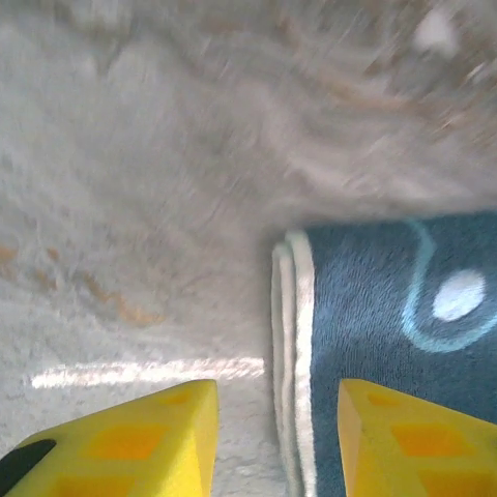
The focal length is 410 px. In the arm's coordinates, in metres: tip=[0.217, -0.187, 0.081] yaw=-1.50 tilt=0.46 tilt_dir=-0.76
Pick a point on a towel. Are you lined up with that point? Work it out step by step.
Towel: at (466, 313)
Spot straight below the gripper: (215, 314)
Error right in the image ≈ 0.116 m
Error up in the image ≈ -0.009 m
Image right, in the arm's axes = (cos(yaw), sin(yaw)) = (cos(-1.50), sin(-1.50)) = (0.071, -0.997)
Image up, in the arm's axes = (-sin(yaw), cos(yaw)) = (0.997, 0.071)
Move = error right × image right + error up × image up = 0.116 × (0.071, -0.997) + (-0.009) × (0.997, 0.071) = (-0.001, -0.116) m
New position = tip + move = (0.217, -0.187) + (-0.001, -0.116) = (0.216, -0.303) m
Length of the move = √((-0.001)² + (-0.116)²) = 0.116 m
Lined up (within 0.02 m)? 0.116 ≥ 0.02, so no
